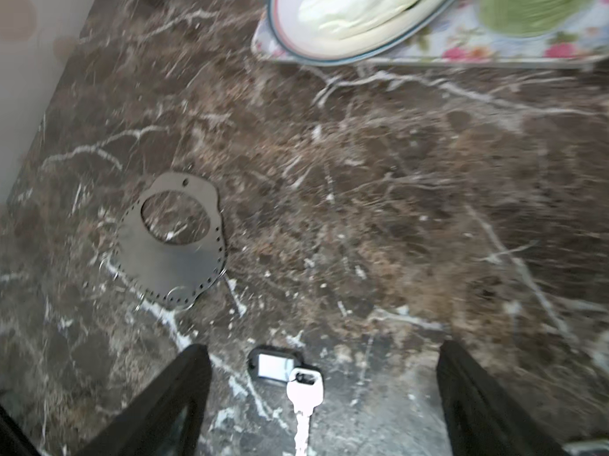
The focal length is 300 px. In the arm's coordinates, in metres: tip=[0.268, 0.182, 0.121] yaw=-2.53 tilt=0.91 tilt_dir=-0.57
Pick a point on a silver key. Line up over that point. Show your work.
Silver key: pixel (305, 387)
Where the gripper would land: (401, 336)
Error right in the image ≈ -0.067 m
Error up in the image ≈ -0.033 m
Image right, in the arm's axes = (cos(yaw), sin(yaw)) = (cos(-2.53), sin(-2.53)) = (-0.819, -0.574)
Image up, in the arm's axes = (-sin(yaw), cos(yaw)) = (0.574, -0.819)
Move = error right × image right + error up × image up = -0.067 × (-0.819, -0.574) + (-0.033) × (0.574, -0.819) = (0.036, 0.065) m
New position = tip + move = (0.268, 0.182) + (0.036, 0.065) = (0.304, 0.247) m
Length of the move = √(0.036² + 0.065²) = 0.074 m
Lined up already (within 0.02 m)? 0.074 ≥ 0.02, so no
